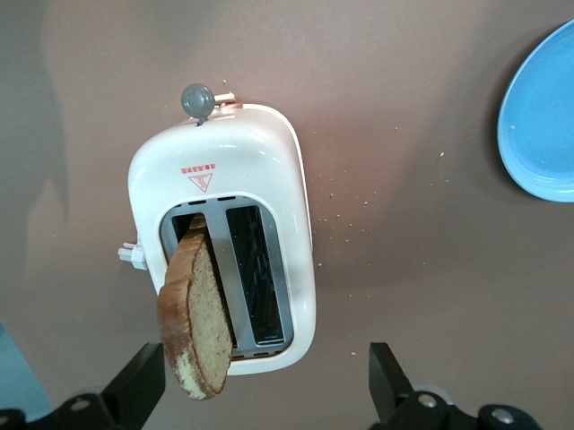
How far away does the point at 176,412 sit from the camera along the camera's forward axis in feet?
1.80

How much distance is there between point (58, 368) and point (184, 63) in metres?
0.48

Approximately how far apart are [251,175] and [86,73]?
26.0 cm

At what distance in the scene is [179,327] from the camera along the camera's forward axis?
0.686 ft

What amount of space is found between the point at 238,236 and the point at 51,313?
37.4cm

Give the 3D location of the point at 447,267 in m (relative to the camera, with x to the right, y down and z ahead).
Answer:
(0.207, 0.064, 0.456)

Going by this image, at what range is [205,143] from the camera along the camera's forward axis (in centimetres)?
23.5

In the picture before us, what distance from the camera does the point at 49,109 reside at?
1.247 ft

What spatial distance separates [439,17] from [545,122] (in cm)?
16.8

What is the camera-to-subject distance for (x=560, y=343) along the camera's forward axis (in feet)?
1.65

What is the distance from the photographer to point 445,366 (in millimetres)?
518

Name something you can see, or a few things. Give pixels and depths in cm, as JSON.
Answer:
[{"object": "toaster", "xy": [225, 206], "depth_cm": 25.4}]

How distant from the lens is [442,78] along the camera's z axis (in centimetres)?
37.1

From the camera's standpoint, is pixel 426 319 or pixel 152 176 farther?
pixel 426 319

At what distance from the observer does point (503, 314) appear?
1.591ft

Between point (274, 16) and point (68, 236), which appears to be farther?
point (68, 236)

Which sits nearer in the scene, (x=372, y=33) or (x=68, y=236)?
(x=372, y=33)

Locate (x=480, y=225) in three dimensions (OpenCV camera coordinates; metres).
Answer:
(0.239, 0.008, 0.434)
